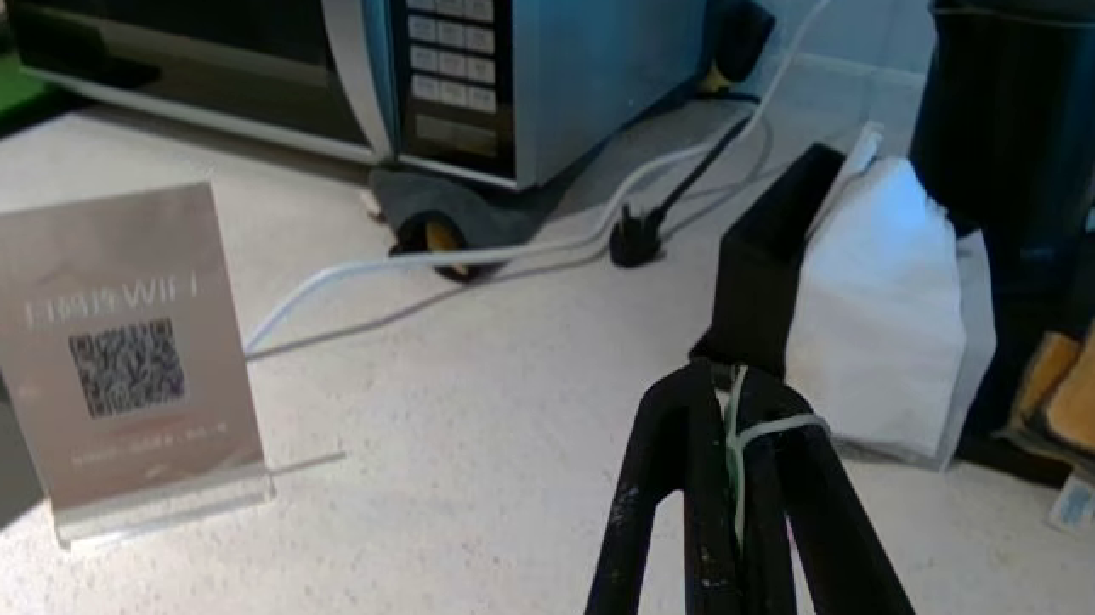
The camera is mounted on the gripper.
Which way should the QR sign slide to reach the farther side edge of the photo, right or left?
right
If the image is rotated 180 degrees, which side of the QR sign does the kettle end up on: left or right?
left
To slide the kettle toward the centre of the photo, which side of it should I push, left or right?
right
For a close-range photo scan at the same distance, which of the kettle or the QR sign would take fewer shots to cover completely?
the QR sign
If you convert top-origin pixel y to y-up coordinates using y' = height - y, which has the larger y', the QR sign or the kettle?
the kettle
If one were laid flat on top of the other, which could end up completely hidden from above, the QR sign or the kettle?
the QR sign
